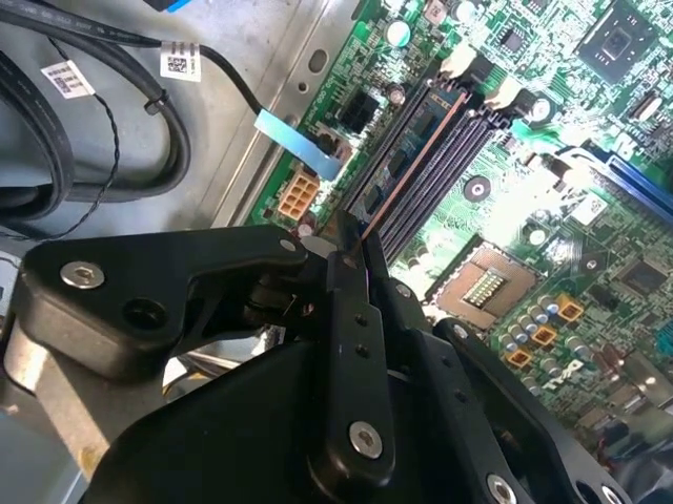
What is the distance between the camera and the surface at (259, 201) in mm? A rough figure will do. Leave out the unit.
182
Report the depth value at the surface at (596, 465). (in mm) A rough figure will do. Leave out the unit.
84
Between the surface at (344, 437) and the surface at (89, 155), what's closest to the camera?
surface at (344, 437)
Give me the range from the camera to the surface at (118, 111). (in mm) A rough figure will do. Leave out the unit.
174
is the surface at (578, 161) further away than 73 millimeters from cam
(yes/no)
yes
the depth at the surface at (446, 468) in mm? A rough figure will do. Leave out the unit.
67
Tell me how far it is between the surface at (596, 465) and the surface at (578, 161). (in mm) A rough figure will do. Leave out the unit.
123
